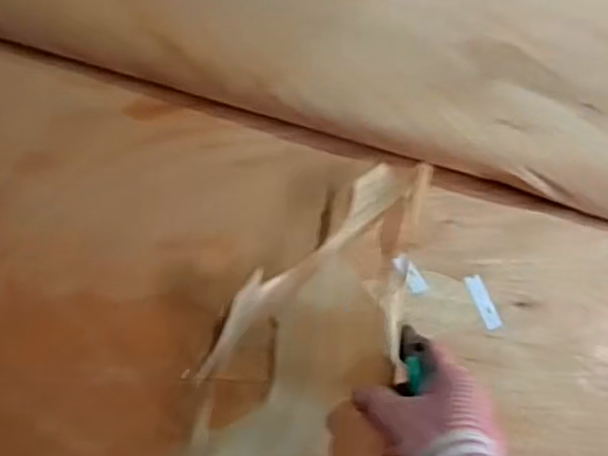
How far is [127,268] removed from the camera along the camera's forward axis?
0.568 m

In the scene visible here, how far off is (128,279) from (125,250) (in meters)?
0.028

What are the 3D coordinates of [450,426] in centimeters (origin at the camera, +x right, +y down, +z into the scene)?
(8.6, 11.6, 40.3)

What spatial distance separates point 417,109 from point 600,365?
0.255 m

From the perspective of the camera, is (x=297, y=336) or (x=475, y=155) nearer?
(x=297, y=336)

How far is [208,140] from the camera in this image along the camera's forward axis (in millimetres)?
625

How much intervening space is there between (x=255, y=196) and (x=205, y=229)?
0.172ft

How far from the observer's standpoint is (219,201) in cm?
59.7

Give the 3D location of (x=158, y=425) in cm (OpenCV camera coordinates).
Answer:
(-10.9, 14.8, 51.2)

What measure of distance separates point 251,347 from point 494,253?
0.222 metres

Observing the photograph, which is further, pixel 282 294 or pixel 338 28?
pixel 338 28

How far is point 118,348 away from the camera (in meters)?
0.533

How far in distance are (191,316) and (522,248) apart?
0.286m

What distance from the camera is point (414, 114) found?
23.28 inches

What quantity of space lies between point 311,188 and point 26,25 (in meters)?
0.297

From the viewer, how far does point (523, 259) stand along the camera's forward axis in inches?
23.01

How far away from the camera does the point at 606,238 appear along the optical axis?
597mm

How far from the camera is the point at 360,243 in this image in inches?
22.65

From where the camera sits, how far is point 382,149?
60.0cm

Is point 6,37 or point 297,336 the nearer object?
point 297,336

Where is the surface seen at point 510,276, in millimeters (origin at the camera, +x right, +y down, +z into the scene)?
(172, 41, 575)
